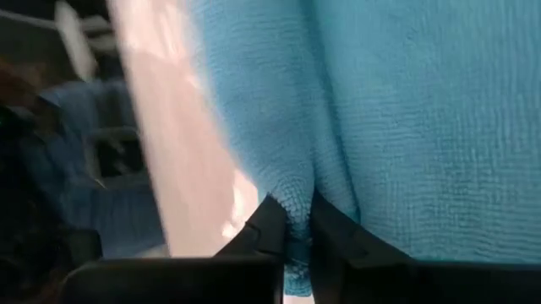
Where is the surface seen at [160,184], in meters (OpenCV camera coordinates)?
(-0.099, 0.027, 0.242)

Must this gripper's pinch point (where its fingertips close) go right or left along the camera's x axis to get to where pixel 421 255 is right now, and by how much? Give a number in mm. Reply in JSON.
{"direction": "right", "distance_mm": 40}

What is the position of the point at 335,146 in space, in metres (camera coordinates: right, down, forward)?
(0.025, -0.003, 0.106)

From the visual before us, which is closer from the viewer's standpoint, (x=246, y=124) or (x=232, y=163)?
(x=246, y=124)

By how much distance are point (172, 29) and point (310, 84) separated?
0.138m

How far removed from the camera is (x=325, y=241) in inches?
2.85

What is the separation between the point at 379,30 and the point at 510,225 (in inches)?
2.88

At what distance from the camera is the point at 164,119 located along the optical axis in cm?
22.1

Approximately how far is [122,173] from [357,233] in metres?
0.219

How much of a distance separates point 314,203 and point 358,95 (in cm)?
4.3

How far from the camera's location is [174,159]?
21.8 cm

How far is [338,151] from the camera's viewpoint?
10.6 cm

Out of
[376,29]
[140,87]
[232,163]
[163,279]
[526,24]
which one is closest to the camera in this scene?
[163,279]

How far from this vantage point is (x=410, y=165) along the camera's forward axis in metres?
0.093

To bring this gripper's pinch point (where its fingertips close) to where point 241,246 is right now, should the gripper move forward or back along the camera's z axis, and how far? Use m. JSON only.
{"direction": "back", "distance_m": 0.047}

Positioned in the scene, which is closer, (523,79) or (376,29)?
(523,79)

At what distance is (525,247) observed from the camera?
0.252ft

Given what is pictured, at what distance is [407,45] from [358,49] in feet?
0.055

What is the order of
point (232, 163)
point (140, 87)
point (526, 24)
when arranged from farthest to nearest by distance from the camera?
1. point (140, 87)
2. point (232, 163)
3. point (526, 24)

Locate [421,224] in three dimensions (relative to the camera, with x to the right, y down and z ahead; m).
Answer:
(0.051, 0.024, 0.092)

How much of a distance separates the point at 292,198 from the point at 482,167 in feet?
0.190

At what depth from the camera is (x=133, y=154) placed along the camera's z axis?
0.238 meters

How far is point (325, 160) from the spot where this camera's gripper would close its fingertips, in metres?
0.020

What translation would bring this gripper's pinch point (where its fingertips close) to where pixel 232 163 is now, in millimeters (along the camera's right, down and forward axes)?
(-35, -12, 60)

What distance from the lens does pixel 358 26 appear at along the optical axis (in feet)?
0.325

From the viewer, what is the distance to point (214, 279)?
0.035 meters
